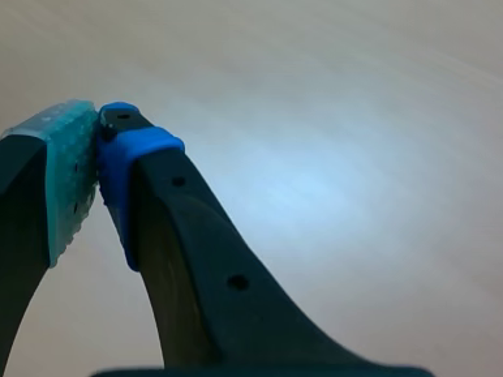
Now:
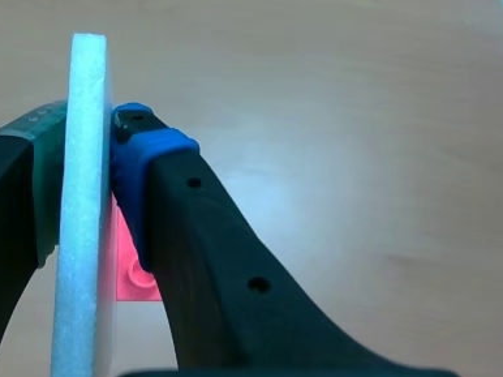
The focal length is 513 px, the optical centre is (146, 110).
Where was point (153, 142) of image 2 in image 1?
on the gripper
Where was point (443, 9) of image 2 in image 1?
out of view
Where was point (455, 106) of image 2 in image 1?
out of view
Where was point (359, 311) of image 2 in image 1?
out of view
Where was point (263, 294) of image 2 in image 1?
on the gripper
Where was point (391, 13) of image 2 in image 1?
out of view
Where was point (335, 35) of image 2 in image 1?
out of view
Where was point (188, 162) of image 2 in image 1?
on the gripper
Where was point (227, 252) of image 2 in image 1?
on the gripper
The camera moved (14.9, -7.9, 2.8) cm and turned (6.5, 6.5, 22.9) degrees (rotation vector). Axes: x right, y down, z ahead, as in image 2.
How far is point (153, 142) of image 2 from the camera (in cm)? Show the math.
In image 1: it moves with the camera, so can't triangulate
Estimated depth ≈ 9.9 cm
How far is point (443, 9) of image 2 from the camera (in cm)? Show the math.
In image 1: out of view, so can't triangulate
Estimated depth ≈ 42.3 cm
